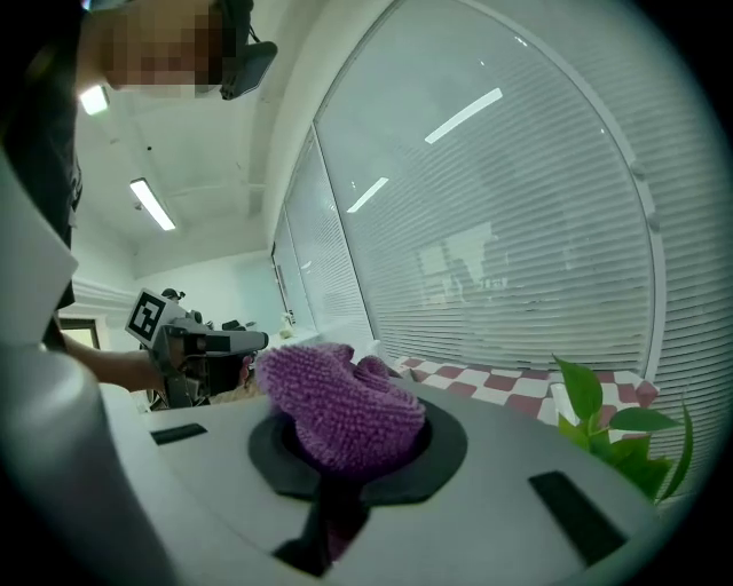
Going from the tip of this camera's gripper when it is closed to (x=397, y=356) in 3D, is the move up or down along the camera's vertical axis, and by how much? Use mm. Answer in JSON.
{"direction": "down", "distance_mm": 289}

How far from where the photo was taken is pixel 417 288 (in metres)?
0.660

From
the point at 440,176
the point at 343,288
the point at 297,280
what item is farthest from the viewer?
the point at 297,280

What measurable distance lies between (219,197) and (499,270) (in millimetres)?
4068

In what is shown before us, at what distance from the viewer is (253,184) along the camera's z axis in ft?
8.143

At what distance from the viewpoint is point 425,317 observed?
2.151ft

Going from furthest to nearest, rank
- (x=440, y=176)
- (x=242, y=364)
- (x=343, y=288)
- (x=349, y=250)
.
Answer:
(x=343, y=288) → (x=349, y=250) → (x=440, y=176) → (x=242, y=364)

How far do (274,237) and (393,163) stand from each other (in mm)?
2727

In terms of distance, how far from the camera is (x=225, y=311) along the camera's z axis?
2.908 meters

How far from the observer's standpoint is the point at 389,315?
0.826 m

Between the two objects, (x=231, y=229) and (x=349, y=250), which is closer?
(x=349, y=250)

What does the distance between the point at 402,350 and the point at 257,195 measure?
3.756 meters

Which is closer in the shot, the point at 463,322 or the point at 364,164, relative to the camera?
the point at 463,322

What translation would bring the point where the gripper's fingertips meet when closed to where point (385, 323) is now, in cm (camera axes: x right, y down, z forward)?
(11.8, 11.7, 76.6)

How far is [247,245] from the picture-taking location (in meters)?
3.272

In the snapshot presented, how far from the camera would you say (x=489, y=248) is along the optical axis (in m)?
0.414

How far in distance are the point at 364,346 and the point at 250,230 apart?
3.740m

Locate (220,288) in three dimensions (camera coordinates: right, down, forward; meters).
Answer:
(-2.902, -0.024, 2.932)

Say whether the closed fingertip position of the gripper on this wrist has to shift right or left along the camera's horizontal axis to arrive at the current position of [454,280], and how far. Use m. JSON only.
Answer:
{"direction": "right", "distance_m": 0.302}

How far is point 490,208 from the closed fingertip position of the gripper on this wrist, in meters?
0.521

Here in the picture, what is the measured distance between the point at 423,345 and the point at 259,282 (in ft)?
11.807

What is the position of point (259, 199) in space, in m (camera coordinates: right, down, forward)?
(-2.127, -1.850, 2.993)

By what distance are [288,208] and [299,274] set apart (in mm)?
786

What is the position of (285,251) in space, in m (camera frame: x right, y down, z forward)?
(-1.076, -0.539, 2.248)

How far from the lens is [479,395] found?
1.189 ft

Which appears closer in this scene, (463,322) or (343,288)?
(463,322)

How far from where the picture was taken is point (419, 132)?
1.501 feet
